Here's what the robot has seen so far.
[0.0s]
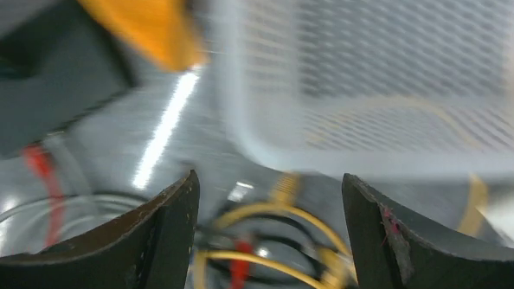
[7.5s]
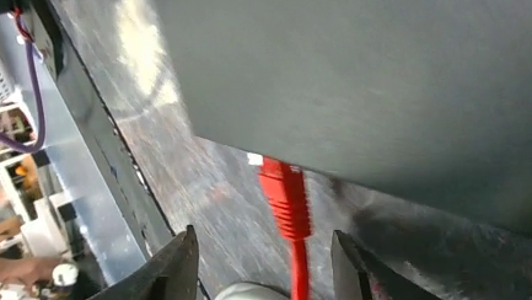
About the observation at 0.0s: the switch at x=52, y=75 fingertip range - 11 in.
